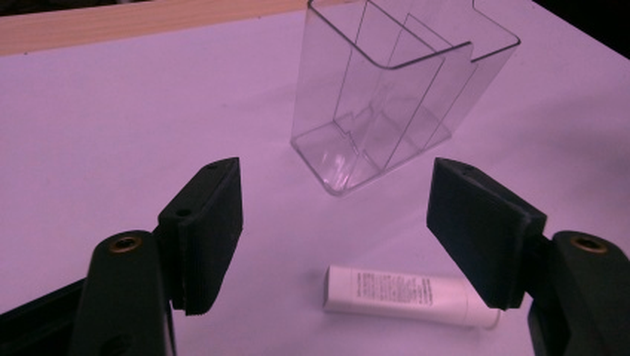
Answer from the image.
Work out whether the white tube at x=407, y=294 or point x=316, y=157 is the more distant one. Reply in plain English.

Point x=316, y=157 is further.

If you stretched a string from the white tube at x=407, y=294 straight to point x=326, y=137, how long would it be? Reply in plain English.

Around 10.5 cm, point to point.

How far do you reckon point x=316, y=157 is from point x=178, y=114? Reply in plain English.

It's about 11.0 cm.

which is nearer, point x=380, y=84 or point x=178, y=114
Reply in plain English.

Pretty sure it's point x=380, y=84.

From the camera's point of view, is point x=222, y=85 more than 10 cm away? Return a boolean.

True

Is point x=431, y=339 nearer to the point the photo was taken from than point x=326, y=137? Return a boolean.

True

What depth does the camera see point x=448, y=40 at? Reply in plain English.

I'd say 23.2 cm.

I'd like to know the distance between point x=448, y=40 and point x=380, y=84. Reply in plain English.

Estimated: 10.7 cm.

